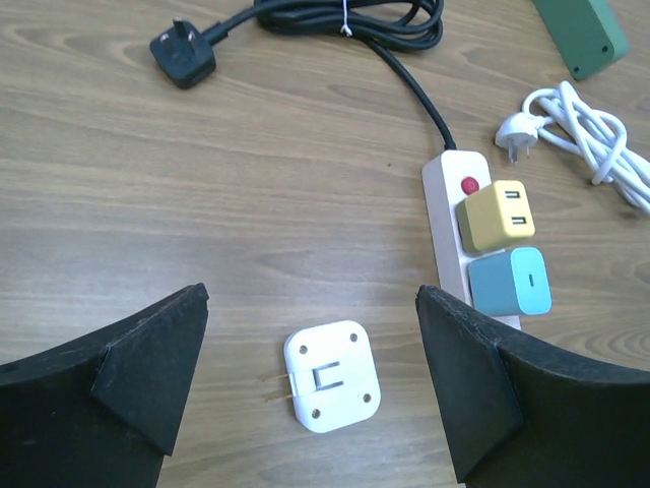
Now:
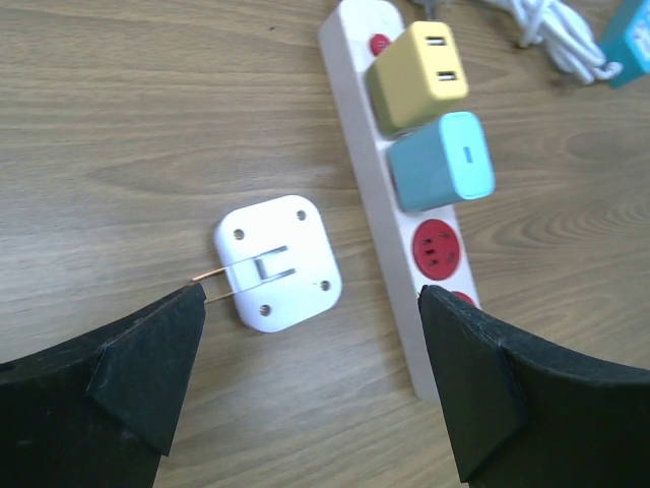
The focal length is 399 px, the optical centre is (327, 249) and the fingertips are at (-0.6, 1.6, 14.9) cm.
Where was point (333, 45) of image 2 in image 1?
[433, 181]
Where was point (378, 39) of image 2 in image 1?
[469, 180]
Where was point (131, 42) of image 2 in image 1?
[295, 172]
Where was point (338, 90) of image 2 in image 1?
[433, 214]
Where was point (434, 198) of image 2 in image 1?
[501, 309]
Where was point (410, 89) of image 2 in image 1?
[489, 226]
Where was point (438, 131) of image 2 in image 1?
[509, 260]
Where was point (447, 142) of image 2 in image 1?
[515, 270]
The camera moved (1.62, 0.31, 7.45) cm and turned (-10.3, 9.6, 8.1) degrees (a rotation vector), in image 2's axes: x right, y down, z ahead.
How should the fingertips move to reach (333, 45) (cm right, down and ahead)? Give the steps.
In image 1: (433, 181)
Lens distortion: small
Corrected for the turn = (433, 181) rotated by (10.3, -9.6, -8.1) degrees = (352, 97)
Shift in y = 97 - 45 = 52 px
Pixels from centre = 97 - 249 = -152 px
Depth = (focal length · move down - pixels from centre · move ahead) / shift = (399 · 0.31 - (-152) · 7.45) / 52 = (123.69 - (-1132.4)) / 52 = 1256.09 / 52 = 24.2 cm
Right of the camera = (x - centre x) · depth / focal length = (333 - 327) · 24.2 / 399 = 0.4 cm
Down from the camera = (y - centre y) · depth / focal length = (45 - 249) · 24.2 / 399 = -12.4 cm
Offset = (right, down, depth) - fingertips = (0.4, -12.4, 24.2) - (-0.6, 1.6, 14.9) = (1.0, -14.0, 9.3) cm
Between the fingers? no
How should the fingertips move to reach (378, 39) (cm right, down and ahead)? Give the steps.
In image 1: (469, 180)
Lens distortion: small
Corrected for the turn = (469, 180) rotated by (10.3, -9.6, -8.1) degrees = (387, 92)
Shift in y = 92 - 39 = 53 px
Pixels from centre = 92 - 249 = -157 px
Depth = (focal length · move down - pixels from centre · move ahead) / shift = (399 · 0.31 - (-157) · 7.45) / 53 = (123.69 - (-1169.65)) / 53 = 1293.34 / 53 = 24.4 cm
Right of the camera = (x - centre x) · depth / focal length = (378 - 327) · 24.4 / 399 = 3.1 cm
Down from the camera = (y - centre y) · depth / focal length = (39 - 249) · 24.4 / 399 = -12.8 cm
Offset = (right, down, depth) - fingertips = (3.1, -12.8, 24.4) - (-0.6, 1.6, 14.9) = (3.7, -14.4, 9.5) cm
Between the fingers? no
